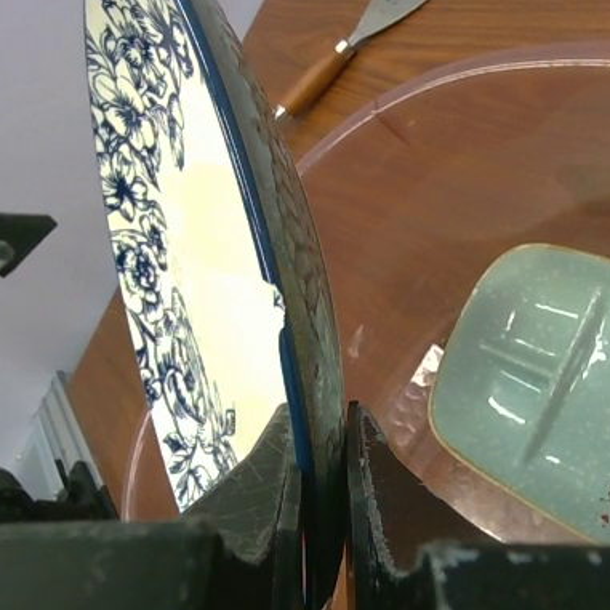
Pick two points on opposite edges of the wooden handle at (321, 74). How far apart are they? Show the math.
Physical size ≈ 8.7 cm
Opposite edges: (286, 113), (348, 46)
Apparent size = √((348 - 286)² + (113 - 46)²) = 91 px
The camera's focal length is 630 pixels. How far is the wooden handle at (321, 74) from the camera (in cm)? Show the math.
Depth = focal length × physical size / apparent size = 630 × 8.7 / 91 = 60.2 cm
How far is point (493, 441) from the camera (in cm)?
34.0
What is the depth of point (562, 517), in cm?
31.2
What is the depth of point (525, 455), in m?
0.327
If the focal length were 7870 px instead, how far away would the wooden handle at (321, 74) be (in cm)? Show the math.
Depth = focal length × physical size / apparent size = 7870 × 8.7 / 91 = 752.4 cm
